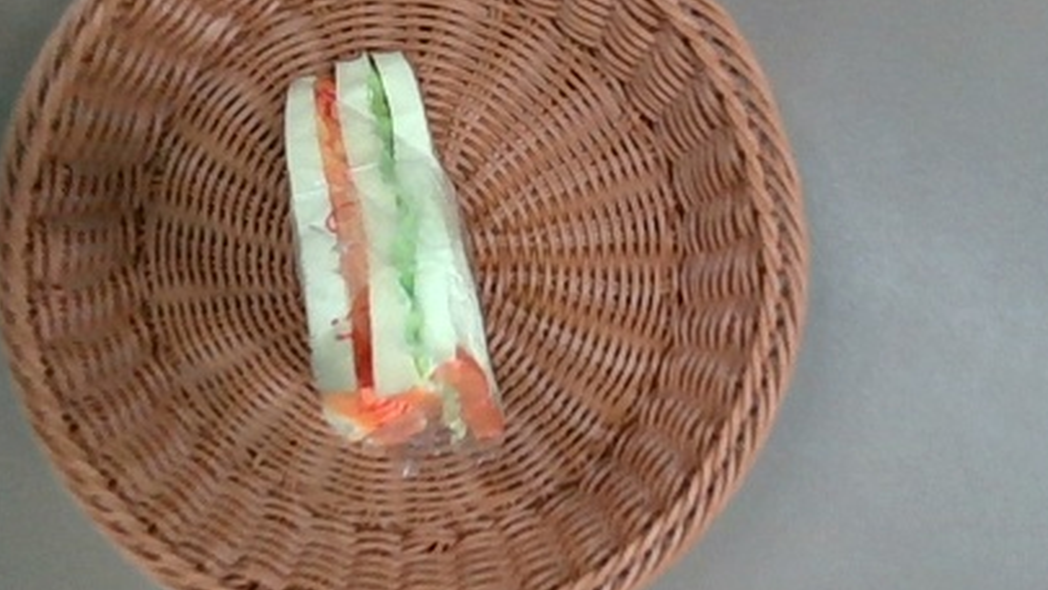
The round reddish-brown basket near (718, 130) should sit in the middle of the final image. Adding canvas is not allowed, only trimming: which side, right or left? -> Left.
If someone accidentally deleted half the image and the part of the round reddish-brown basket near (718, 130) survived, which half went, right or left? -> Left.
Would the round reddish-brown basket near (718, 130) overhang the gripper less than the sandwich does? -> No.
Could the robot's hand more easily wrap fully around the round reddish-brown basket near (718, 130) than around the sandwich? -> No.
